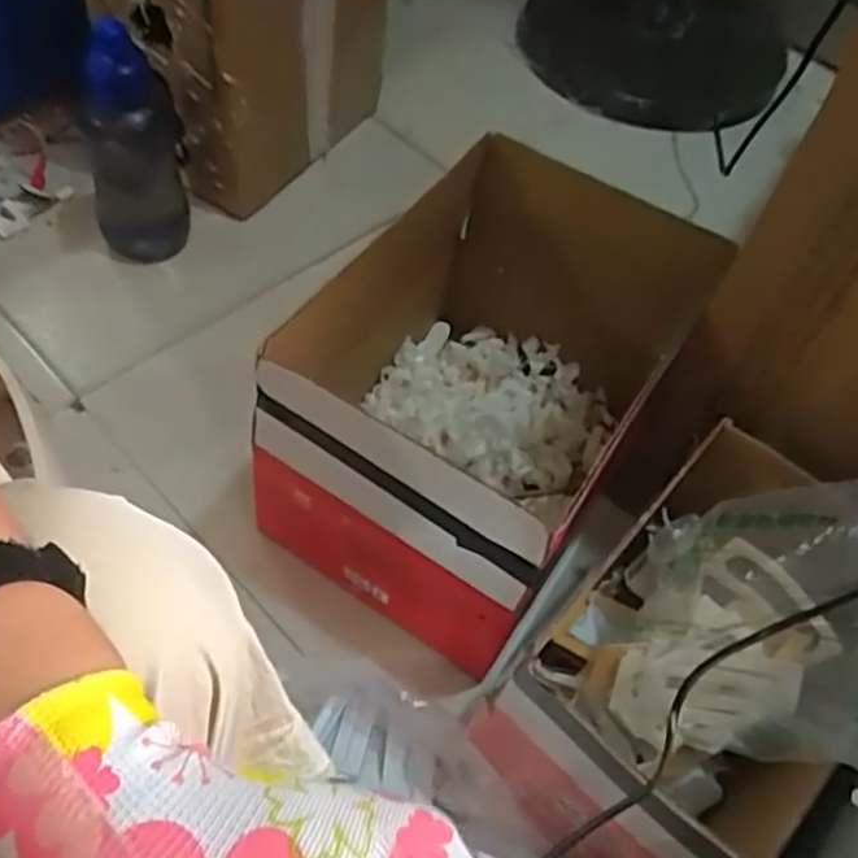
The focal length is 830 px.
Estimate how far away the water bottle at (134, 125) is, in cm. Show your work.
Edges: (107, 14), (145, 264)
Actual span ≈ 27.6 cm
Apparent span = √((145 − 107)² + (264 − 14)²) = 253 px
Depth = focal length × actual span ÷ apparent span = 830 × 27.6 ÷ 253 = 90.5 cm
